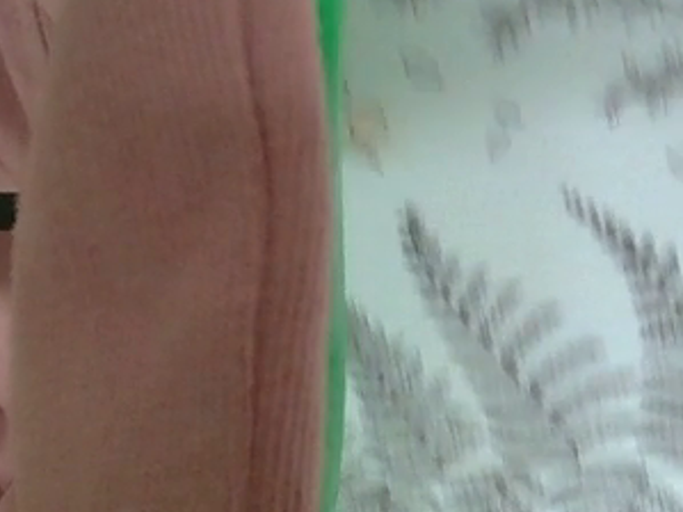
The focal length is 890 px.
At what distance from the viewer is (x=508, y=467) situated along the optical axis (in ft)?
0.577

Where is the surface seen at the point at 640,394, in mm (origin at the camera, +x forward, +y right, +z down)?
(173, 54, 26)

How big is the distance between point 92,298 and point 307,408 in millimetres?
20

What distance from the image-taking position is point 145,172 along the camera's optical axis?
0.071 metres

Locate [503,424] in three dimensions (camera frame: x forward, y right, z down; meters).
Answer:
(0.176, 0.030, 0.032)

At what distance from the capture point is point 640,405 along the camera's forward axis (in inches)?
6.80

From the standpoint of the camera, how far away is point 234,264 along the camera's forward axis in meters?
0.068

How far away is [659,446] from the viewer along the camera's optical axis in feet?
0.566

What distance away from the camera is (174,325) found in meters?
0.068

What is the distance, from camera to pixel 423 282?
17.7cm

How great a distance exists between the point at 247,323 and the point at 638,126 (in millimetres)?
123

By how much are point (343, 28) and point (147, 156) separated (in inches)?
4.48

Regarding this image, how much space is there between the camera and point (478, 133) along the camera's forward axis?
6.89 inches

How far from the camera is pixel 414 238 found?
0.581 ft

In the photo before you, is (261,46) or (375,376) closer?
(261,46)

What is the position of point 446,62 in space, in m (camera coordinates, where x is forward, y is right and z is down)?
(0.175, 0.019, -0.037)

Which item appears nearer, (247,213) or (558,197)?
(247,213)

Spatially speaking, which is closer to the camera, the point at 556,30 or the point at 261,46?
the point at 261,46

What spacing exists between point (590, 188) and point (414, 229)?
3.2 cm

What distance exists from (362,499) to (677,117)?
92 millimetres
